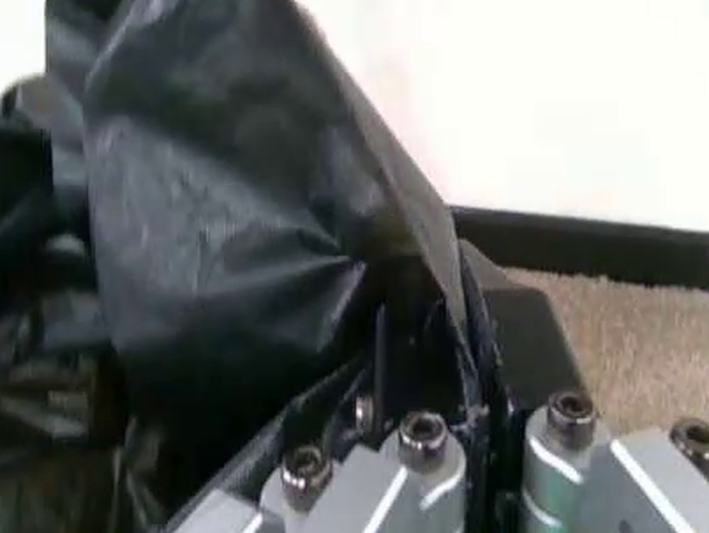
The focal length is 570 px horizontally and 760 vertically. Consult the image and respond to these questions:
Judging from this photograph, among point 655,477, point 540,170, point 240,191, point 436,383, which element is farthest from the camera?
point 540,170

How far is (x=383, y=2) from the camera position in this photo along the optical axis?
41.6 cm

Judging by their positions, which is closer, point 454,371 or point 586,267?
point 454,371

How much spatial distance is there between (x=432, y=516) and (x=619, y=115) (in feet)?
1.34

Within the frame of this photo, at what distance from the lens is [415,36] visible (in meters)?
0.43

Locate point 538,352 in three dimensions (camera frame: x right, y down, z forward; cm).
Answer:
(3.3, 1.2, 10.1)

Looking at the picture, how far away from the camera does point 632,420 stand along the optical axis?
456 mm

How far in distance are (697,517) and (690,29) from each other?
38.2 centimetres

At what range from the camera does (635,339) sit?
488mm

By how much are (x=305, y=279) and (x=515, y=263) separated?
0.45 metres

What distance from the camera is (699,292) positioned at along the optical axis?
498 millimetres

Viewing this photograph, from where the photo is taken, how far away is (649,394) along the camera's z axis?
463mm

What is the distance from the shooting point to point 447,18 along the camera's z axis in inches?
16.20

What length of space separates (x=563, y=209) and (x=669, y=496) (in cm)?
45.8

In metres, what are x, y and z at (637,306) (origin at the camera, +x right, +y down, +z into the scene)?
(0.257, 0.027, 0.502)

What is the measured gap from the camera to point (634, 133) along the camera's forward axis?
16.93 inches

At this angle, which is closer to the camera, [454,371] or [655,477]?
[655,477]

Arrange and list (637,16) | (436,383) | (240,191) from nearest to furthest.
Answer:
(436,383) → (240,191) → (637,16)

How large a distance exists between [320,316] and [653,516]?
7.1cm

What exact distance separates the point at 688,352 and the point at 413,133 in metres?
0.28

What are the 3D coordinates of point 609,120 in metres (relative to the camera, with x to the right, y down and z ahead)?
(0.196, -0.084, 0.428)

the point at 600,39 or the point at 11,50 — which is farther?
the point at 11,50

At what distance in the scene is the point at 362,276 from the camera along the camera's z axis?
11.9cm
